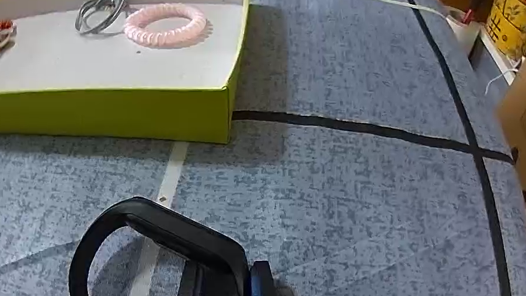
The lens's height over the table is 5.0 in.
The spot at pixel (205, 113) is 0.8 in above the table.
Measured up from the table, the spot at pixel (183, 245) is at 0.7 in.
